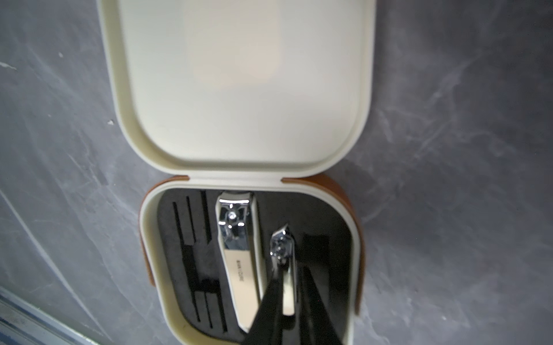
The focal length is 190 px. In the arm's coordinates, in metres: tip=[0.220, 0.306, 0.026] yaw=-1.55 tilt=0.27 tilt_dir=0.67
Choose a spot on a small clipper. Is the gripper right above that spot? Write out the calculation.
Small clipper: pixel (283, 248)
Where the gripper would land: (281, 280)
Error right in the picture: about 0.000 m
Error up in the picture: about 0.016 m
Picture right, in the arm's axes = (cos(yaw), sin(yaw)) = (cos(-1.55), sin(-1.55)) = (0.021, -1.000)
Picture up, in the arm's axes = (-sin(yaw), cos(yaw)) = (1.000, 0.021)
Move = error right * picture right + error up * picture up = 0.000 * (0.021, -1.000) + 0.016 * (1.000, 0.021) = (0.016, 0.000) m
Target = tip + move = (0.220, 0.306) + (0.016, 0.000) = (0.236, 0.306) m
Distance to move = sqrt(0.016^2 + 0.000^2) = 0.016 m
Lined up (within 0.02 m)? 0.016 < 0.02, so yes
